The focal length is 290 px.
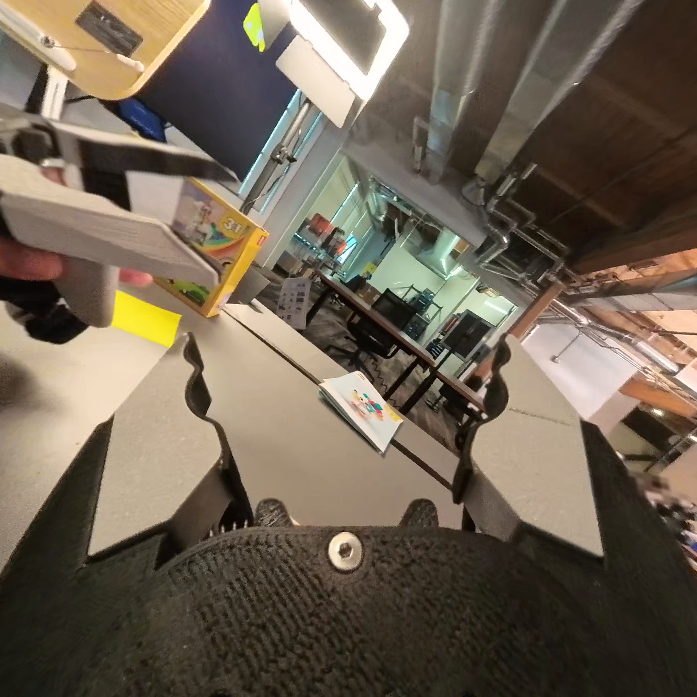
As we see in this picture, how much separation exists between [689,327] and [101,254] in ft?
20.459

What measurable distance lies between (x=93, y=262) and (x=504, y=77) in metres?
4.132

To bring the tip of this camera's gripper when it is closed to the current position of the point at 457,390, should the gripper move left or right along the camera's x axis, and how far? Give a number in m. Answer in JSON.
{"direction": "right", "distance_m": 0.815}

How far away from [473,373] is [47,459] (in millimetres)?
5254

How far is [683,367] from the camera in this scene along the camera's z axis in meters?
4.586

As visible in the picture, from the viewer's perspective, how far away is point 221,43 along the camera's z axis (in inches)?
57.09

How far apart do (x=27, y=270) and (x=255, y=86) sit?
7.419 ft

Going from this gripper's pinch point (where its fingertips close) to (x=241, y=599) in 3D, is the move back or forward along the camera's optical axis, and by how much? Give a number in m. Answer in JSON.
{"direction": "back", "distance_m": 0.108}

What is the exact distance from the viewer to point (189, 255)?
4.27 inches

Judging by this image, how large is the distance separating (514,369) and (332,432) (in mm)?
287

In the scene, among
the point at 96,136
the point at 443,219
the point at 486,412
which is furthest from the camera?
the point at 443,219

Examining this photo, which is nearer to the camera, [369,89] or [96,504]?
[96,504]

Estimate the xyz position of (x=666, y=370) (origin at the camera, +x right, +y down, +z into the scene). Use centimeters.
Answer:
(505.8, 34.4, 465.3)

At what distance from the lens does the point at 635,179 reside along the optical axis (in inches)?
122.37

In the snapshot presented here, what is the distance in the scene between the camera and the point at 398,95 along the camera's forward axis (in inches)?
153.23

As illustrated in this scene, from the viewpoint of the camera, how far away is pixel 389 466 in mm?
381

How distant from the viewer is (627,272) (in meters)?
3.938

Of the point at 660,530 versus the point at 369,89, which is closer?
the point at 660,530

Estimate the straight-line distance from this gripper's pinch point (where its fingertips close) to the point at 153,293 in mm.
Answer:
327

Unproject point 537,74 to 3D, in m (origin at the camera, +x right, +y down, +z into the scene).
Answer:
(1.394, -2.021, 2.158)

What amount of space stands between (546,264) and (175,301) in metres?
5.800

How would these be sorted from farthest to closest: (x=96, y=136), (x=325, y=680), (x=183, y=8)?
(x=183, y=8) > (x=96, y=136) > (x=325, y=680)

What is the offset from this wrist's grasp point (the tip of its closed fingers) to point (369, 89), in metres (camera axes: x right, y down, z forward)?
(0.034, -0.403, 0.316)

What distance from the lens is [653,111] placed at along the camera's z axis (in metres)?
2.205

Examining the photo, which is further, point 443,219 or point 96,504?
point 443,219

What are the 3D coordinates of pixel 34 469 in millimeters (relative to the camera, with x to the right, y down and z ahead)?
(-152, 58, 141)

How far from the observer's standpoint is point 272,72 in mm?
1761
